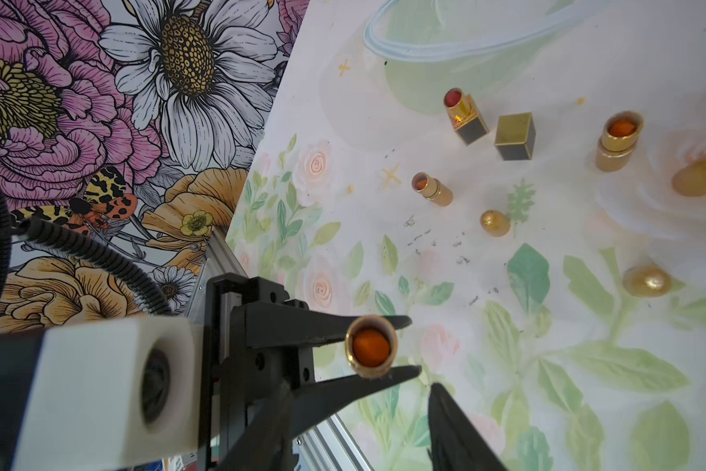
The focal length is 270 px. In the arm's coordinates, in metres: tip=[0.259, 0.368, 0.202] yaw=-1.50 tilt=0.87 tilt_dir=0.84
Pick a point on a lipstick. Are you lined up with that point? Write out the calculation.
Lipstick: at (371, 347)
Where the gripper would land if it went straight down: (494, 324)
Error right in the image ≈ -0.002 m
Error up in the image ≈ 0.013 m, after correcting for the viewing angle (in raw pixels, the point is below the landing spot)
Image right, in the arm's axes = (cos(yaw), sin(yaw)) = (cos(-1.50), sin(-1.50)) = (0.071, -0.997)
Image up, in the arm's axes = (-sin(yaw), cos(yaw)) = (0.997, 0.071)
Move = error right · image right + error up · image up = -0.002 · (0.071, -0.997) + 0.013 · (0.997, 0.071) = (0.013, 0.003) m
Target = tip + move = (0.259, 0.368) + (0.013, 0.003) = (0.272, 0.371) m
Distance to move = √(0.013² + 0.003²) = 0.013 m
Lined up (within 0.02 m)? 0.013 < 0.02, so yes
